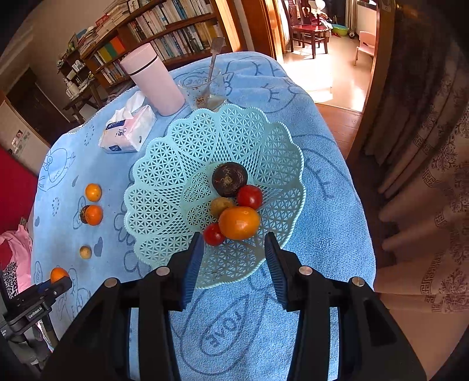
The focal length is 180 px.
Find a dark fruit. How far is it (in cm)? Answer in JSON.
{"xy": [230, 176], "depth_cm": 20.4}
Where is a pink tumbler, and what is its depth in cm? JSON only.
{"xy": [142, 64], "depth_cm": 21.9}
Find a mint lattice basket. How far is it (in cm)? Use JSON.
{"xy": [170, 196], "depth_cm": 24.3}
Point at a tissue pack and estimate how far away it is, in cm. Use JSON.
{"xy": [126, 135], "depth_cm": 28.0}
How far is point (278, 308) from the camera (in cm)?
15.3
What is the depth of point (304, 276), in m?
0.072
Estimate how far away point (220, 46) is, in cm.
22.5
